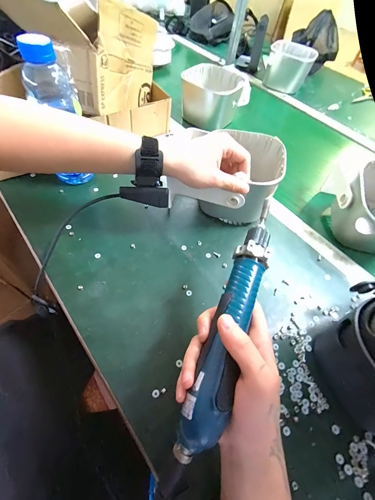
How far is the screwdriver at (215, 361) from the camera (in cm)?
23.5
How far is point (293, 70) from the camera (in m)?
0.758
